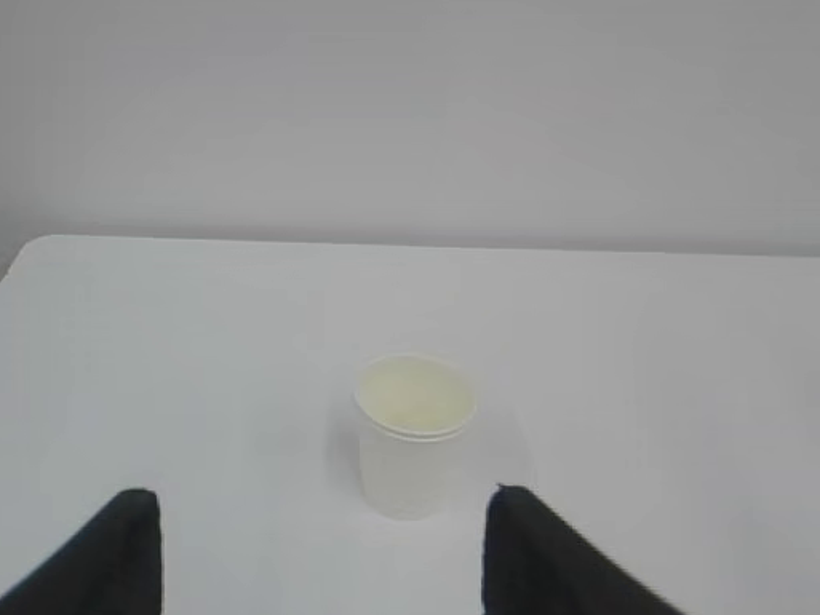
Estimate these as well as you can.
1. The paper cup length? Round it.
0.10 m.
